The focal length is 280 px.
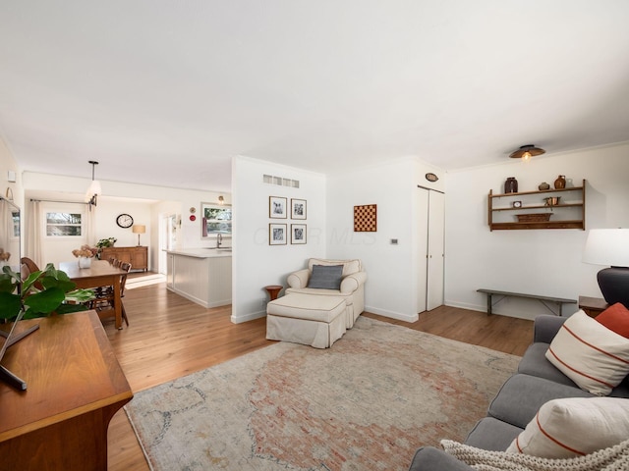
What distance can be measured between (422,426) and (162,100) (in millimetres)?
3148

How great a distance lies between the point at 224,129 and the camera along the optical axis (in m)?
2.96

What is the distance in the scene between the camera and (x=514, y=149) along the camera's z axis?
3650mm

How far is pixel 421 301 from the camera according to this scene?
440cm

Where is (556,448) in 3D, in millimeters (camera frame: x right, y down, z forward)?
(652, 575, 758)

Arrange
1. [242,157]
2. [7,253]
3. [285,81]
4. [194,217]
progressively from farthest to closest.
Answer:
[194,217], [242,157], [285,81], [7,253]

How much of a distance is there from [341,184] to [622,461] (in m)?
4.62

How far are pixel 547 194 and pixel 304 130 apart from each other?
3.61m

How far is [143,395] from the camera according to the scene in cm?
222

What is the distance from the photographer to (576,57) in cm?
177

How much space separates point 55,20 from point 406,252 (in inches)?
160

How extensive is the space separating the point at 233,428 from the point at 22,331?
4.32 ft

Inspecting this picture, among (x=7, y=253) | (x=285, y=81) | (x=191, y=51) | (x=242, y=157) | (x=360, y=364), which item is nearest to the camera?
(x=7, y=253)

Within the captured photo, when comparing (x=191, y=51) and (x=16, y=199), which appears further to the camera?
(x=16, y=199)

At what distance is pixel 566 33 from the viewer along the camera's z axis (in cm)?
156

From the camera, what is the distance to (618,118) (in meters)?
2.71

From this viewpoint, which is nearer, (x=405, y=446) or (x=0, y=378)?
(x=0, y=378)

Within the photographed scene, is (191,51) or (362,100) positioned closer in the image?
(191,51)

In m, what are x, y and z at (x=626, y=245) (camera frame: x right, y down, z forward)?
(2.56, 0.08, 2.31)

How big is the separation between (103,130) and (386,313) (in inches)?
171

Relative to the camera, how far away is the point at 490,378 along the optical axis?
250cm

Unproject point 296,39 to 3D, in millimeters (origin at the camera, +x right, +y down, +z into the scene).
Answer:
(-103, -1111, 1597)

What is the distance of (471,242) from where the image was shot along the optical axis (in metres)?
4.70
